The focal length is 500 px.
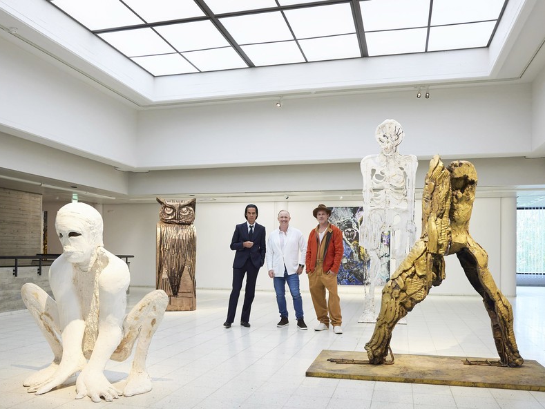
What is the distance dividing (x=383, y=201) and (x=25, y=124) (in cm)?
595

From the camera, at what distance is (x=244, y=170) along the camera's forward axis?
11.9 m

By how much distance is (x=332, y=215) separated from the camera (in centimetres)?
1361

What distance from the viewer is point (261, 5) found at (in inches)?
310

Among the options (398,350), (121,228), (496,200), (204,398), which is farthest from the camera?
(121,228)

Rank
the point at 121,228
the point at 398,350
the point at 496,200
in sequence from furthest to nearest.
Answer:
the point at 121,228 → the point at 496,200 → the point at 398,350

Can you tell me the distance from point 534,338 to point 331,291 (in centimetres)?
274

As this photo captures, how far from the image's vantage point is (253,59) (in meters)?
9.84

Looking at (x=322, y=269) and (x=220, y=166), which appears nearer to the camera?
(x=322, y=269)

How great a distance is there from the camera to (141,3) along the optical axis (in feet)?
26.0

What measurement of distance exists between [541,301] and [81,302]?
11271 mm

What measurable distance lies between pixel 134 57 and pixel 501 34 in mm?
6685

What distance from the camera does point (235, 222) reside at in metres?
14.3

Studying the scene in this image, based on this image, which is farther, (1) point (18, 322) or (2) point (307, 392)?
(1) point (18, 322)

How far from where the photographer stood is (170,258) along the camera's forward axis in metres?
9.10

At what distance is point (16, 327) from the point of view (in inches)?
287

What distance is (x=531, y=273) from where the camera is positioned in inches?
722

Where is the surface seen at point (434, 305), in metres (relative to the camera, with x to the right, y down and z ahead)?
(3.53, 2.19, 10.75)

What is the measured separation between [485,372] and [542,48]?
569cm

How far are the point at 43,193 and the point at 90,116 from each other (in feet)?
15.0

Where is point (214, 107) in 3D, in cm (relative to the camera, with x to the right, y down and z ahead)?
(-130, -218, 1119)

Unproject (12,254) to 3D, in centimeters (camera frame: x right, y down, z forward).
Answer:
(-674, 130, 1298)

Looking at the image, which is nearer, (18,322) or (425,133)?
(18,322)
